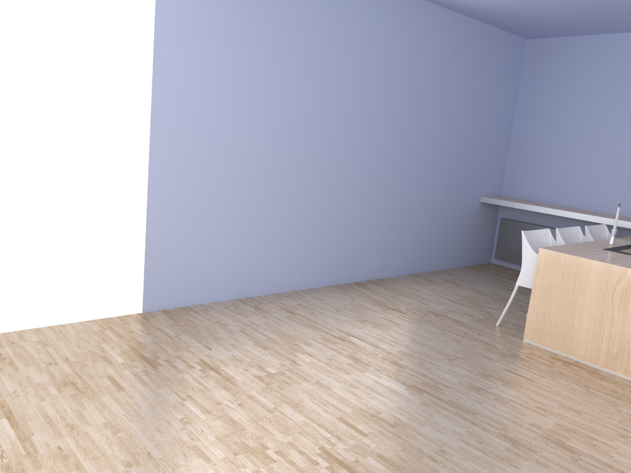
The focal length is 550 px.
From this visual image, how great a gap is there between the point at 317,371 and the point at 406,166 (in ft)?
9.25

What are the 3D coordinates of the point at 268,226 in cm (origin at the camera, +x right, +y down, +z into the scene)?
(-38, -8, 448)

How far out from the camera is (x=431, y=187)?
5.78 metres

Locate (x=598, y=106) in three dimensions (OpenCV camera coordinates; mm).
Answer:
(3017, -1392, 5835)

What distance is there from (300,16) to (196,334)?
254 centimetres

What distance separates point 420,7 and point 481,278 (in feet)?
9.44

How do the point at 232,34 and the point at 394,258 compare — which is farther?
the point at 394,258

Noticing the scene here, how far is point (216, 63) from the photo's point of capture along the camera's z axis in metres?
3.87

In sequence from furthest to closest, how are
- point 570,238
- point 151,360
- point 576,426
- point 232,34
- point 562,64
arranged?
point 562,64 → point 570,238 → point 232,34 → point 151,360 → point 576,426

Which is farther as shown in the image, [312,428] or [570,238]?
[570,238]

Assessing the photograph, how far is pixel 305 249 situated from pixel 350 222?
568mm

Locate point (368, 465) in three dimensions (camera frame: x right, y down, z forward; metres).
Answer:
(0.23, 0.98, 2.34)

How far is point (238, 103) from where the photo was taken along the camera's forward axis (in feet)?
13.3

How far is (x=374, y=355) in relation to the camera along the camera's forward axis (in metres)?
3.54

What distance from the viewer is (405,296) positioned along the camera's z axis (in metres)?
4.97

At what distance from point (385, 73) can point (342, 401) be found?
10.5ft

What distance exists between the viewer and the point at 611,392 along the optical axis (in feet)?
10.9

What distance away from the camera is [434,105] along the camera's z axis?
553 centimetres

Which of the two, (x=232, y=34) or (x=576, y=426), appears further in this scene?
(x=232, y=34)

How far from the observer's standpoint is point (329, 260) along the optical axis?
501 cm

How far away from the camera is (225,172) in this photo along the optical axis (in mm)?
4105

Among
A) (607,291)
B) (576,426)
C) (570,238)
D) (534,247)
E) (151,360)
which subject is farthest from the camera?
(570,238)

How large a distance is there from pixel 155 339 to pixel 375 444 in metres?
1.63
